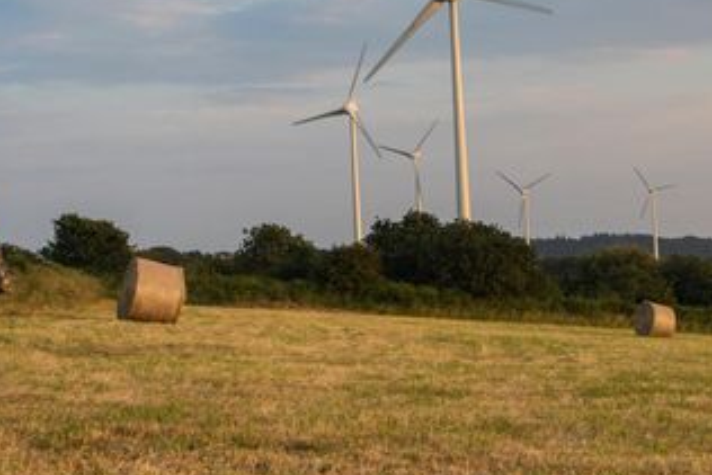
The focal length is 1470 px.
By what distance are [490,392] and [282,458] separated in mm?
6078

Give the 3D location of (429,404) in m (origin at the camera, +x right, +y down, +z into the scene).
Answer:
(0.70, 1.60, 14.10)

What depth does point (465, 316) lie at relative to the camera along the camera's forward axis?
4924cm

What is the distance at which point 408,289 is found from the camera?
170 feet

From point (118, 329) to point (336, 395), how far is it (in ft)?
40.8

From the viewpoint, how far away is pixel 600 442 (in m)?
11.3

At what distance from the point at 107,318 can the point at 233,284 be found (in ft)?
52.6

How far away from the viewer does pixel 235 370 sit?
18.0 m

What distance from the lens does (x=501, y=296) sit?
5518cm

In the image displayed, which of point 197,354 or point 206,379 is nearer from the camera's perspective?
point 206,379

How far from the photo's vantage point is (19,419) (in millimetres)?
11761

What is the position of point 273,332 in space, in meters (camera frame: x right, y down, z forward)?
(-1.60, 1.84, 28.54)

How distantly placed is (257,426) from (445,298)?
4032cm

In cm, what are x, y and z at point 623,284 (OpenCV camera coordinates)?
(1305, 231, 7159)

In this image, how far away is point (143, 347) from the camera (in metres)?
22.6

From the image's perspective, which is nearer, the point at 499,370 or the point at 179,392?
the point at 179,392

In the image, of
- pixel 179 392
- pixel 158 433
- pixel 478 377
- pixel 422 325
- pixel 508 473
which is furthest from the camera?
pixel 422 325

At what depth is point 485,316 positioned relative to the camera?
4917 cm

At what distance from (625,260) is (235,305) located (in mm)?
38462

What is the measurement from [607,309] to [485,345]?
24.3 metres

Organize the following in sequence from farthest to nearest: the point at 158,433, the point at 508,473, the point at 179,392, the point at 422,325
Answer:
the point at 422,325 > the point at 179,392 > the point at 158,433 > the point at 508,473

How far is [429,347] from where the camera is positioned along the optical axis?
25296 millimetres

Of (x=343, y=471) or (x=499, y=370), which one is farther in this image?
(x=499, y=370)
